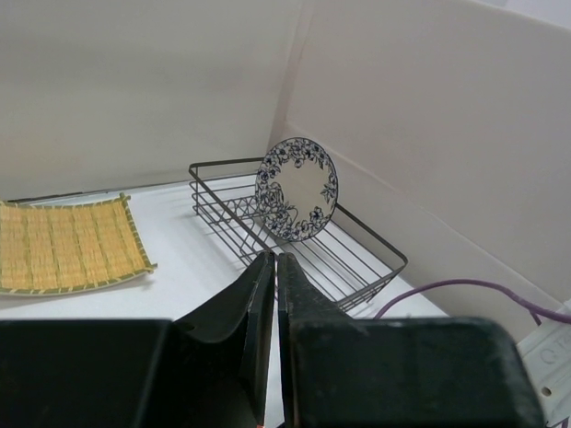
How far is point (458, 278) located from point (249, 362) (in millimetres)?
801

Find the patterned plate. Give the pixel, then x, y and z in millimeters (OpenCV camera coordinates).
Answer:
(297, 190), at (26, -50, 752)

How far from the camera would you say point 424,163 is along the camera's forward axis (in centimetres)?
77.8

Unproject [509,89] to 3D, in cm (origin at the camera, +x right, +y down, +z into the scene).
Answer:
(40.3, -22.3, 63.9)

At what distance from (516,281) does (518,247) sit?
0.071 meters

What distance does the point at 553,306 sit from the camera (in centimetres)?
67.0

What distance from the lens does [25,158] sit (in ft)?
2.040

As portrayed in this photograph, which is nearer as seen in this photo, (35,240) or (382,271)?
(35,240)

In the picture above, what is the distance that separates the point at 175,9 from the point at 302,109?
0.414 m

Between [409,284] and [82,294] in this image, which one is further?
[409,284]

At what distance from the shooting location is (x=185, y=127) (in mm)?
819

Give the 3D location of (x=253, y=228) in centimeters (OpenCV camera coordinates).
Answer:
(-7.0, 3.3, 79.7)

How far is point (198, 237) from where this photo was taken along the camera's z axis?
0.706m

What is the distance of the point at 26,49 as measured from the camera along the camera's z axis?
1.789 ft

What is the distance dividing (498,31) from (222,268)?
2.129 feet

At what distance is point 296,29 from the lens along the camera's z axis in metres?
0.894

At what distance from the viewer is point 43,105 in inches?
23.56

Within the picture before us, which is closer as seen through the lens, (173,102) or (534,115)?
(534,115)
